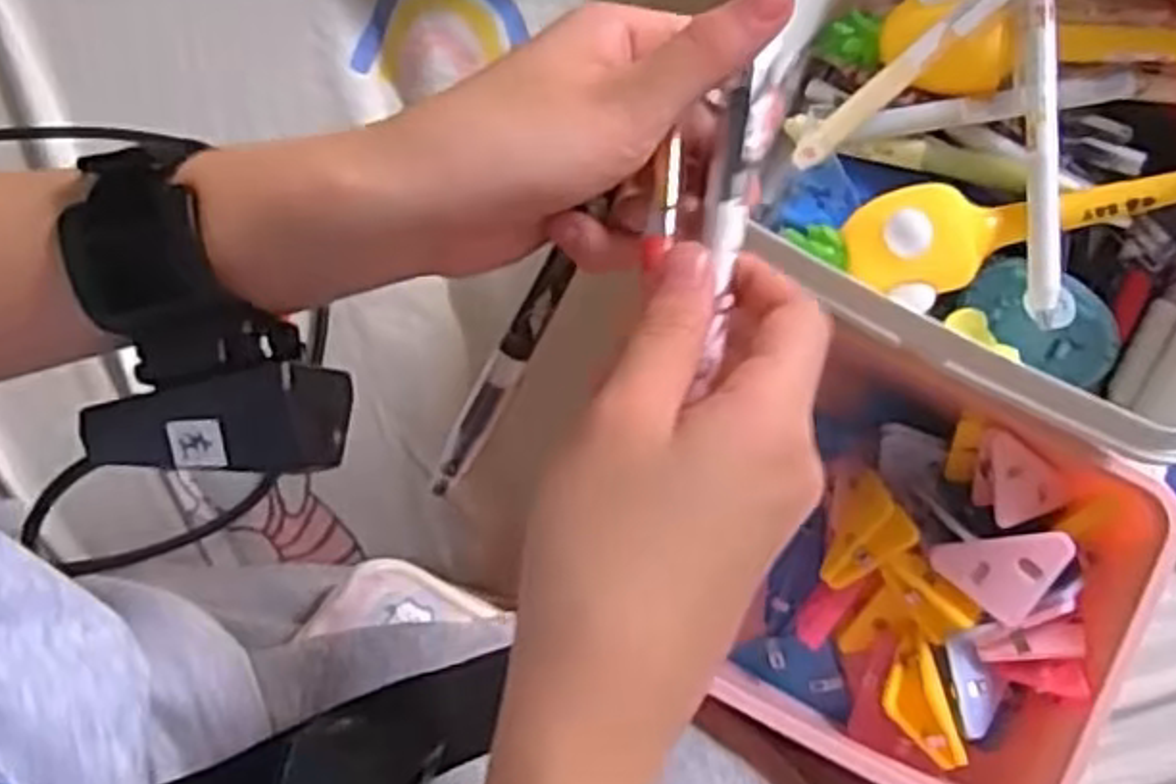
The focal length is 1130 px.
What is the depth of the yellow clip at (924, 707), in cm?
42.7
